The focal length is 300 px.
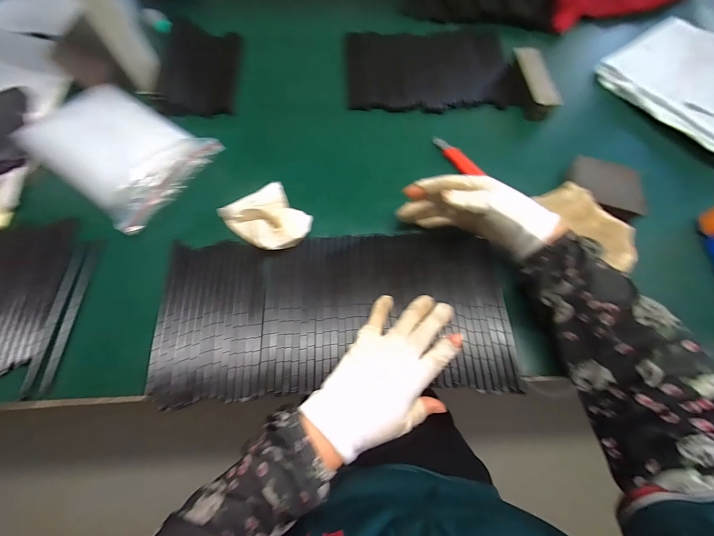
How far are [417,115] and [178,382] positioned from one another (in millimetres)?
460

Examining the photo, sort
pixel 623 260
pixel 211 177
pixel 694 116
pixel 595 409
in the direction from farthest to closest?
pixel 694 116 → pixel 211 177 → pixel 623 260 → pixel 595 409

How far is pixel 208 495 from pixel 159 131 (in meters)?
0.424

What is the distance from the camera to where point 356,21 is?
56.5 cm

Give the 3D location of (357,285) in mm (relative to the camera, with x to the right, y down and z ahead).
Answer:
(1, 20, 344)

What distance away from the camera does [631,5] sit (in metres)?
0.528

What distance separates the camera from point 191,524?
0.216 m

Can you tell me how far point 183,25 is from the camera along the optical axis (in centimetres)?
50.5

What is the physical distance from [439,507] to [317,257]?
0.262 m

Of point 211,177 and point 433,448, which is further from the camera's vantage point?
point 433,448

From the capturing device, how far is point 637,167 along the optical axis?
0.466m

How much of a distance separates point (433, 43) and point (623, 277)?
0.471m

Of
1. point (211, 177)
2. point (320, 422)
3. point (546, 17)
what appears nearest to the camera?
point (320, 422)

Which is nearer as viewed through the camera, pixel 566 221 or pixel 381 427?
pixel 381 427

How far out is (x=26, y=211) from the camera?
39.5 centimetres

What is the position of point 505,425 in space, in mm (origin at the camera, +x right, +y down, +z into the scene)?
(446, 473, 916)

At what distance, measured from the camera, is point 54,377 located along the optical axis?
0.314 m

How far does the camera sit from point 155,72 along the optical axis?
448 mm

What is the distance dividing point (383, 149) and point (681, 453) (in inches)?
16.10

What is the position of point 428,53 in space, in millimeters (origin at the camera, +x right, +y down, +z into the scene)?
(118, -353, 500)

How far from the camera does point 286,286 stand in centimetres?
34.5

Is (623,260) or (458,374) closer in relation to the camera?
(458,374)

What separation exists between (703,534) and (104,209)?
58.4 centimetres
